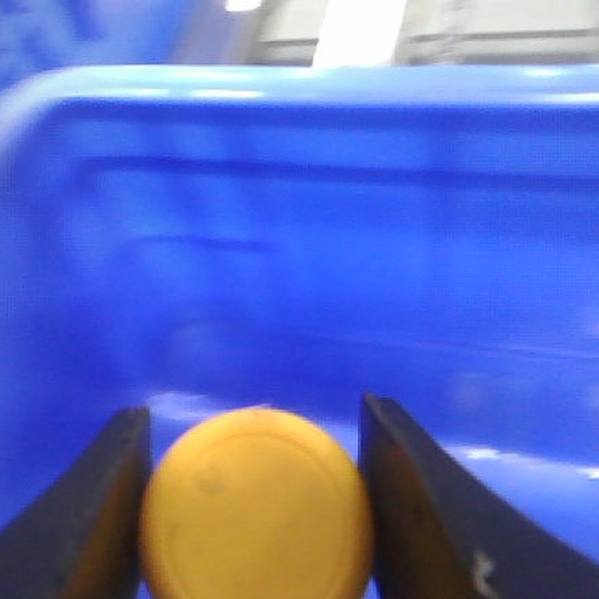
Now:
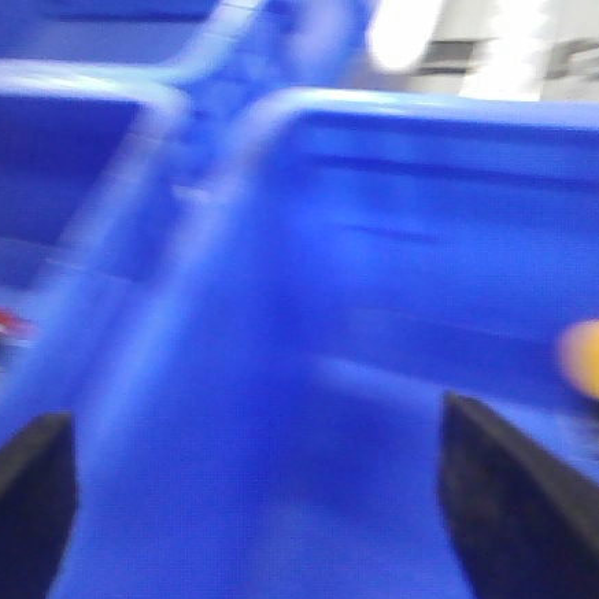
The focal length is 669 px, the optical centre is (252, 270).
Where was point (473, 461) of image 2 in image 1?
on the gripper
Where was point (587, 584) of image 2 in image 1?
on the gripper
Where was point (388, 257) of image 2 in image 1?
[217, 265]
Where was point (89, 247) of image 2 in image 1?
out of view
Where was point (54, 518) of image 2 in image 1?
on the gripper
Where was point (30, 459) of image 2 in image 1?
on the gripper
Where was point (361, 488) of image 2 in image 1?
hidden
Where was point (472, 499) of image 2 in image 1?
on the gripper
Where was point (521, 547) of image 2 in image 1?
on the gripper
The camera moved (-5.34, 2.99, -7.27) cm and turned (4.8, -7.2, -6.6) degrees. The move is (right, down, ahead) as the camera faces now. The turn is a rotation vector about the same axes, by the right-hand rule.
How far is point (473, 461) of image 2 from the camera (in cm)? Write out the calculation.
Same point in image 1: it moves with the camera, so can't triangulate
Depth ≈ 10.1 cm
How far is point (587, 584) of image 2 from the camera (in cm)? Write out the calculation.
Same point in image 1: it moves with the camera, so can't triangulate
Depth ≈ 7.0 cm
